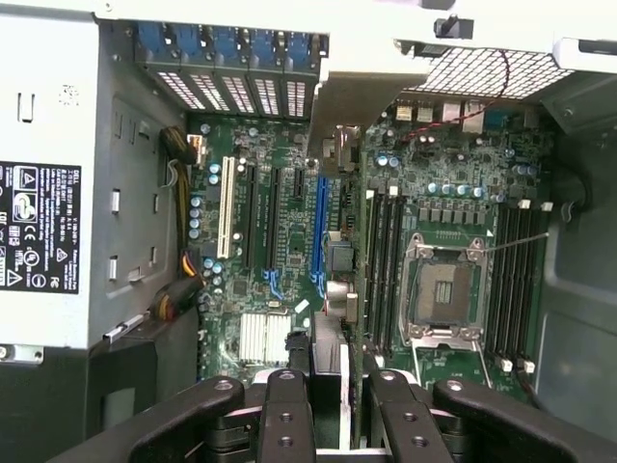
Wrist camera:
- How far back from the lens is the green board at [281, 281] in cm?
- Around 33.9 cm
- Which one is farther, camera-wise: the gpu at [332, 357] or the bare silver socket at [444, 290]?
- The bare silver socket
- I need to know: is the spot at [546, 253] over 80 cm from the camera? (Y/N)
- N
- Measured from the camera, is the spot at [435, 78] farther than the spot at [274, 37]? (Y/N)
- Y
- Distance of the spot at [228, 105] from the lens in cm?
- Around 30.2 cm
